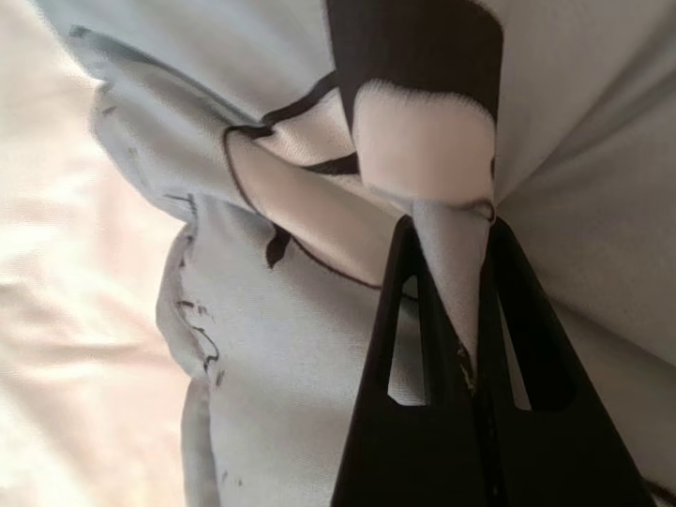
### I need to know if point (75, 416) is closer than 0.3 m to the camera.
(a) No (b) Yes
(a)

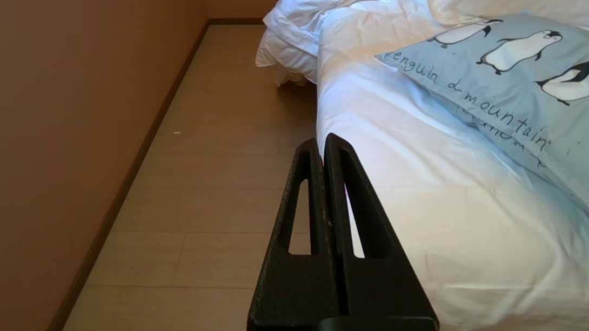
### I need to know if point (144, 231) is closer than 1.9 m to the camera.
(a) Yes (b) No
(a)

